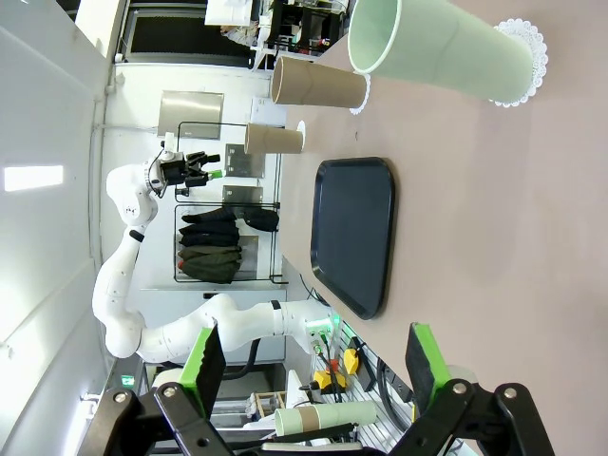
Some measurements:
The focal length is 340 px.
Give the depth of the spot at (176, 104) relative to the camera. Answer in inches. approx. 153.7in
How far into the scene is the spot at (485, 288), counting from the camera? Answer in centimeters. approx. 31.8cm
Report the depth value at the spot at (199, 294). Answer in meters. approx. 4.191m
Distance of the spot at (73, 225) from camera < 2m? no
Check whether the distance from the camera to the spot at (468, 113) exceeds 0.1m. yes
